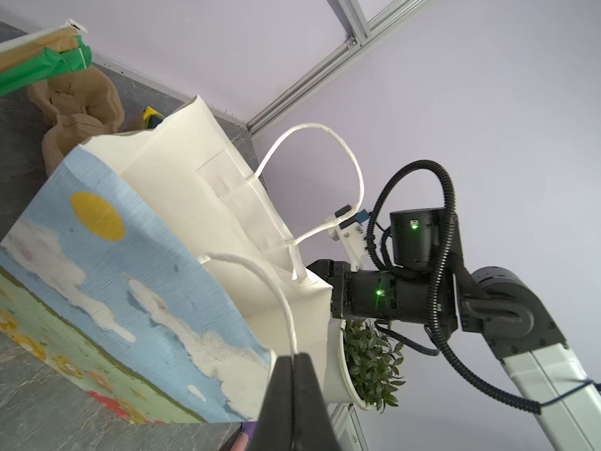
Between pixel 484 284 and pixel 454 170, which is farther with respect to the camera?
pixel 454 170

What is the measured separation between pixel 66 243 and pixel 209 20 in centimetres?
51.6

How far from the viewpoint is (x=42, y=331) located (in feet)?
0.730

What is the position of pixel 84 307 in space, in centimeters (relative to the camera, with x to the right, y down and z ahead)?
(-15.2, 5.4, 17.8)

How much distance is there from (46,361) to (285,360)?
0.327m

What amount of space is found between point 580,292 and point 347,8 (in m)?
0.693

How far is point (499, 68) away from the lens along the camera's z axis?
22.61 inches

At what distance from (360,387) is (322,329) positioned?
13.48 inches

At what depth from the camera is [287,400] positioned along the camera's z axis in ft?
0.236

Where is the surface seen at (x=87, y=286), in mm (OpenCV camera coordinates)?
(-139, 37, 166)

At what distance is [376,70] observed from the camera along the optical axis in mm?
680

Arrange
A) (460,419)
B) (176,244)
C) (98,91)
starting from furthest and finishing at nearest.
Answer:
(460,419) > (98,91) > (176,244)

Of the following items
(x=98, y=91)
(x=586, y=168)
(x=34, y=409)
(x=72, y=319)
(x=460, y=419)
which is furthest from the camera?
(x=460, y=419)

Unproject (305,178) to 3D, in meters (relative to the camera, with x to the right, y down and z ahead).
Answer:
(0.012, -0.130, 0.775)

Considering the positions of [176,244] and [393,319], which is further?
[393,319]

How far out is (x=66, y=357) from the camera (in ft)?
0.811

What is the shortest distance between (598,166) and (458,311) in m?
0.486

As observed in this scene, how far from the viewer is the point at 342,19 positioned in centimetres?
60.8

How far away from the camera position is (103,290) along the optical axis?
165 mm

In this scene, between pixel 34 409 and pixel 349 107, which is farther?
pixel 349 107

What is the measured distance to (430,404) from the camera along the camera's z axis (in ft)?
2.100

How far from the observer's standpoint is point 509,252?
1.892 ft

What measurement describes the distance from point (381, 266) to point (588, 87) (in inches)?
21.69
